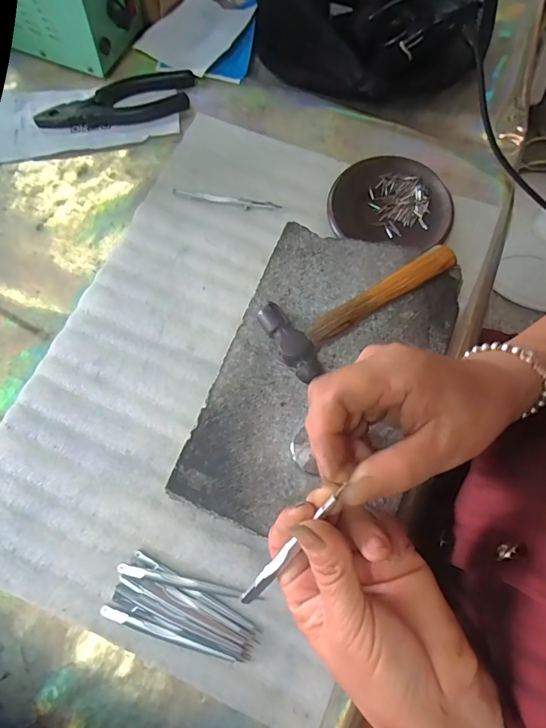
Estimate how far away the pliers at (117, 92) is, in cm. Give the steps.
Edges: (33, 117), (194, 85)
Actual size across the line of sight ≈ 17.2 cm
Size in pixels = sqrt((194 - 33)^2 + (117 - 85)^2) = 164 px
Focal length ≈ 430 px
Depth = focal length * actual size / size in pixels = 430 * 17.2 / 164 = 45.1 cm
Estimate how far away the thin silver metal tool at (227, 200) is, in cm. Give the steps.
Edges: (174, 195), (282, 209)
Actual size across the line of sight ≈ 10.5 cm
Size in pixels = sqrt((282 - 174)^2 + (209 - 195)^2) = 109 px
Depth = focal length * actual size / size in pixels = 430 * 10.5 / 109 = 41.4 cm
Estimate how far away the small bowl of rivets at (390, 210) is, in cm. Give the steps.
Edges: (327, 203), (453, 203)
Actual size across the line of sight ≈ 12.0 cm
Size in pixels = 453 - 327 = 126 px
Depth = focal length * actual size / size in pixels = 430 * 12.0 / 126 = 41.0 cm
